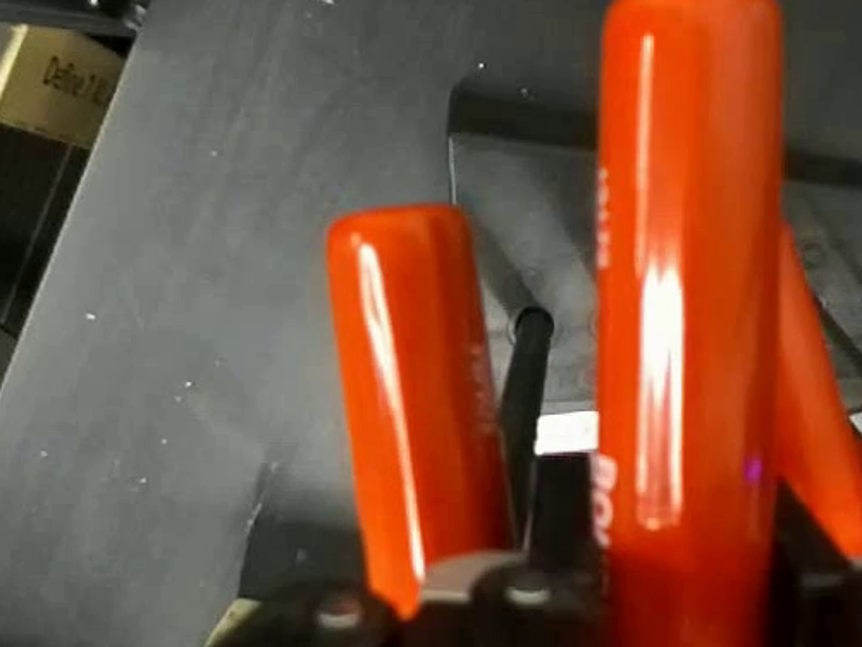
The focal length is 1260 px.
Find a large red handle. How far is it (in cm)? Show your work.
Pixel: (692, 30)
Endpoints: (597, 393), (766, 396)
Span in the image = sqrt((766 - 597)**2 + (396 - 393)**2) = 169 px
Actual span ~ 1.8 cm
Depth = focal length * actual span / span in the image = 1260 * 1.8 / 169 = 13.4 cm
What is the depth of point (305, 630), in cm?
11.8
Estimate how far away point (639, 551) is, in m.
0.141
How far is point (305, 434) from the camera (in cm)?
48.7
